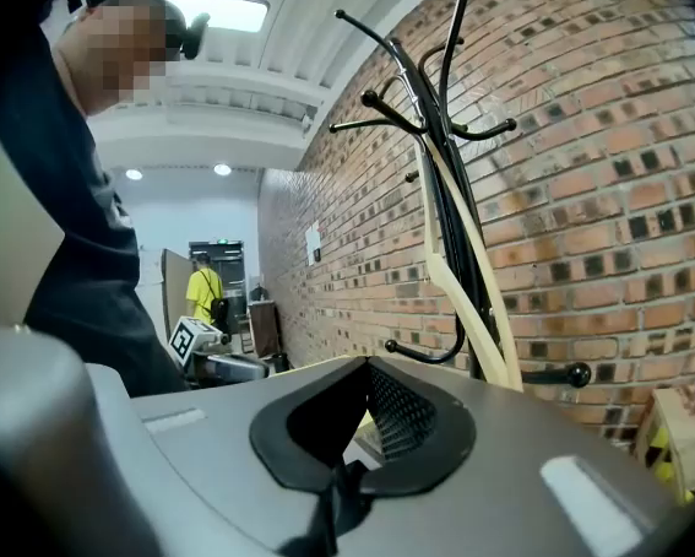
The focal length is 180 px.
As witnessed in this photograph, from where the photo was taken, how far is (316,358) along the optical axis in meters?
1.664

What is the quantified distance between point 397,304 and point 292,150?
177.0 centimetres

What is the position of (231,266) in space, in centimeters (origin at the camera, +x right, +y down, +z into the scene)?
(-348.3, -31.4, 512.9)

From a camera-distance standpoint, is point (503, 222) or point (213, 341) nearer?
point (213, 341)

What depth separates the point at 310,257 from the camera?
154.8cm

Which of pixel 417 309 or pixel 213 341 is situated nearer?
pixel 213 341

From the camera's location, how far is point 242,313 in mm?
5046

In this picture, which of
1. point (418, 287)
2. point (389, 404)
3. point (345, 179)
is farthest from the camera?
point (345, 179)

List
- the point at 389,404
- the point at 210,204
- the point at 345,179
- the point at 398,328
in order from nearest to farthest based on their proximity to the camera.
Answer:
1. the point at 389,404
2. the point at 398,328
3. the point at 345,179
4. the point at 210,204

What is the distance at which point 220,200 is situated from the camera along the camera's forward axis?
5.063 metres

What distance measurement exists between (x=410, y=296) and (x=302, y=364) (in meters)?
2.001

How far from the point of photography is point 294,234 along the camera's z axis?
1956 mm

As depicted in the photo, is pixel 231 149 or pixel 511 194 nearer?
pixel 511 194

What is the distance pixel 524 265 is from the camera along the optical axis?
0.322 metres

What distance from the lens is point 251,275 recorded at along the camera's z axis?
5.325 m

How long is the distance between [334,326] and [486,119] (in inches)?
51.27

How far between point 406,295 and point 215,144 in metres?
2.019

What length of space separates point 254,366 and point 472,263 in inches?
13.98

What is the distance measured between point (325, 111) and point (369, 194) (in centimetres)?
106.2

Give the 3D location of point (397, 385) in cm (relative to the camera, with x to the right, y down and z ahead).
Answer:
(2.3, 5.1, 7.9)

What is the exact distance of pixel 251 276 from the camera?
5322 mm

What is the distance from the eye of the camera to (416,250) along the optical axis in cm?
61.2

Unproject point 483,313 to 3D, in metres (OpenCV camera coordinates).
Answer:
(0.166, 0.045, 0.191)
